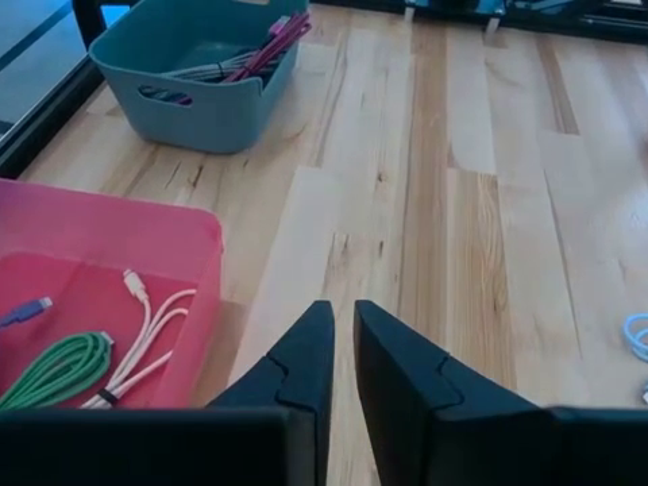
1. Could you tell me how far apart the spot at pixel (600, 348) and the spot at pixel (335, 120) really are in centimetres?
28.9
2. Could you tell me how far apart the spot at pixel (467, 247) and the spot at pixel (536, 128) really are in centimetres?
18.4
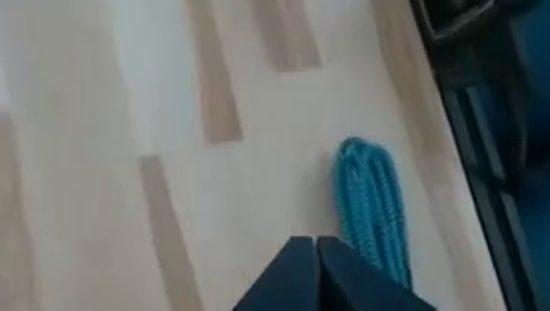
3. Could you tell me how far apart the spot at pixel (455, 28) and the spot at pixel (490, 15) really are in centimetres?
1.6
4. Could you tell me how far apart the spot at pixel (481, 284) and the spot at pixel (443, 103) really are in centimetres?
8.2
